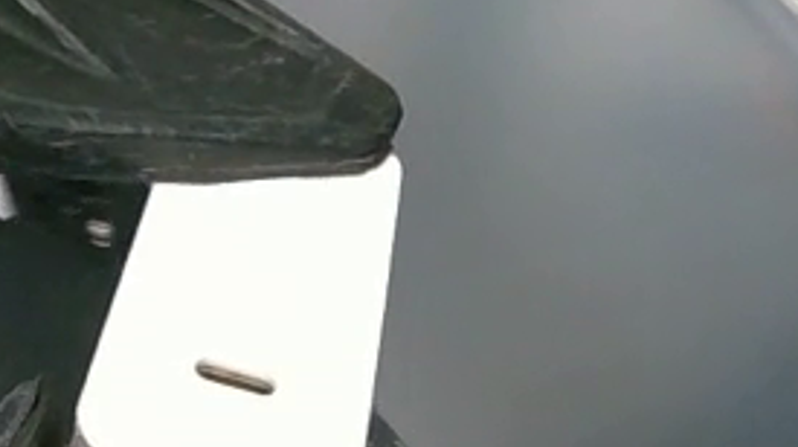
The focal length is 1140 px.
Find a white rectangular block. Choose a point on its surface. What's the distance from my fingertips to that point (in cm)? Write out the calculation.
Where the fingertips would meet: pixel (200, 415), depth ≈ 14.9 cm
White rectangular block: pixel (236, 303), depth ≈ 12.1 cm
Ahead = object depth − fingertip depth = 12.1 − 14.9 = -2.8 cm
Right of the fingertips ≈ 0.5 cm
Down from the fingertips ≈ -1.5 cm
Straight-line distance = √(ahead² + right² + down²) = √((-2.8)² + 0.5² + (-1.5)²) = 3.2 cm
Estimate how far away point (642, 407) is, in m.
0.528
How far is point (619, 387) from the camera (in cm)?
53.4
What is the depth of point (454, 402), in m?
0.523
